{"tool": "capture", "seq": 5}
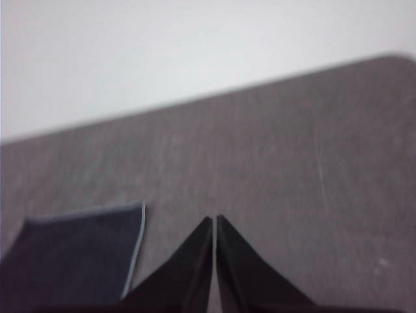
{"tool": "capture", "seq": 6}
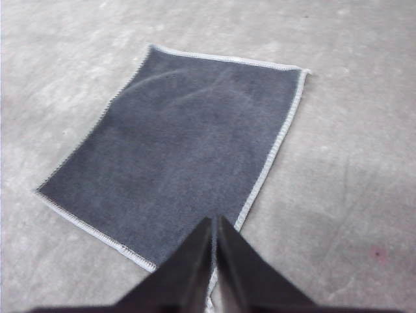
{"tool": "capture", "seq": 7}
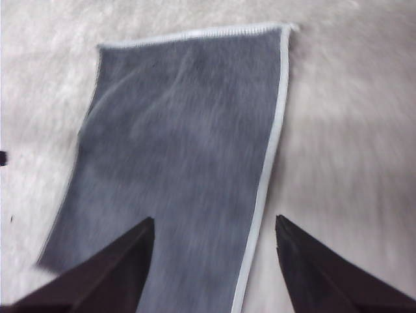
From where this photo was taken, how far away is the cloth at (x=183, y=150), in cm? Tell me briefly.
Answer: 23.5 cm, roughly.
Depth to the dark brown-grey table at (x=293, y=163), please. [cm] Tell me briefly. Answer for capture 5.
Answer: 47.2 cm or so.
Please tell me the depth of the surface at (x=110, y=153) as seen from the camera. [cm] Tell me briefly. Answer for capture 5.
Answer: 63.7 cm, roughly.
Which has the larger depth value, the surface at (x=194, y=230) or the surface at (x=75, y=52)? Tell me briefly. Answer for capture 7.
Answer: The surface at (x=75, y=52) is the farther one.
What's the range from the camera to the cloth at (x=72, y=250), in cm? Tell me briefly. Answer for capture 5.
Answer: 43.4 cm, roughly.
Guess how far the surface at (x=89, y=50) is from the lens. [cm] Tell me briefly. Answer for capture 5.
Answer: Around 69.9 cm.
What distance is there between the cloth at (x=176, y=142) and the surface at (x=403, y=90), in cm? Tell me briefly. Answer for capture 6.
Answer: Estimated: 22.1 cm.
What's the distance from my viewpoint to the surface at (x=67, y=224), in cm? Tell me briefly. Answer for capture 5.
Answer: 48.4 cm.
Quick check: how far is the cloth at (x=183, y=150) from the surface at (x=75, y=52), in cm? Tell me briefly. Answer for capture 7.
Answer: Close to 24.5 cm.
